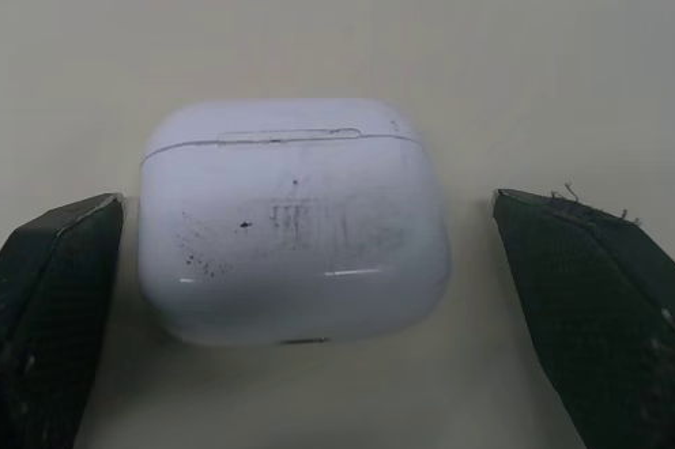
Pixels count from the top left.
> Depth reading at the white earbud case? Round it.
I'd say 8 centimetres.
> For a 12 centimetres opening, is the white earbud case narrow enough? Return a boolean.
true
